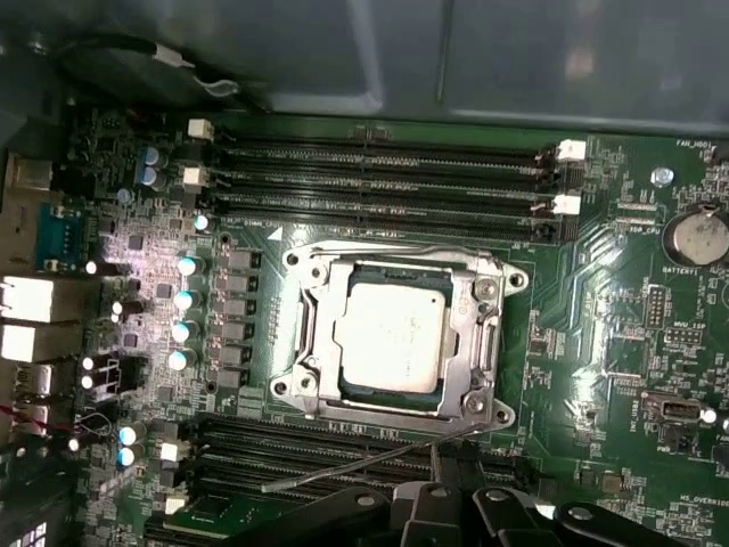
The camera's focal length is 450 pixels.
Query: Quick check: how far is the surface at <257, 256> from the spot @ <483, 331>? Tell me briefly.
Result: Somewhere around 100 mm.
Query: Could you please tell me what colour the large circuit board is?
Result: Green
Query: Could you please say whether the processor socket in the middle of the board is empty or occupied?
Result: The socket is occupied, with a processor sitting in it.
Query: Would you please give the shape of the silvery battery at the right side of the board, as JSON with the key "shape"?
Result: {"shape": "round"}
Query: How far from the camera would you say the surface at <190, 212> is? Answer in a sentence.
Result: It's roughly 202 mm from the lens.
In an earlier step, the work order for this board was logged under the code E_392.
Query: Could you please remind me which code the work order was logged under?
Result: E_392
